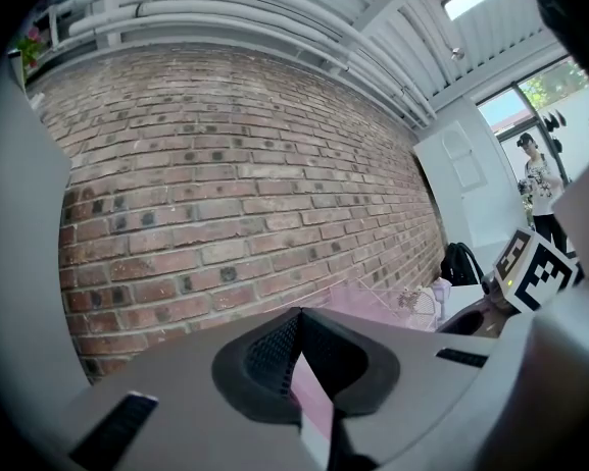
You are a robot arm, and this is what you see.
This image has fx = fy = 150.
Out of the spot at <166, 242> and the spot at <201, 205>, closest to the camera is the spot at <166, 242>.
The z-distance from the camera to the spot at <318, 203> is 54.7 centimetres.
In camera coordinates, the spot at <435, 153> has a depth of 104.6 centimetres.
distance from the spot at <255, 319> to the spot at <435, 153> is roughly 188.8 centimetres
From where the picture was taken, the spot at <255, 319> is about 8.3 centimetres away.
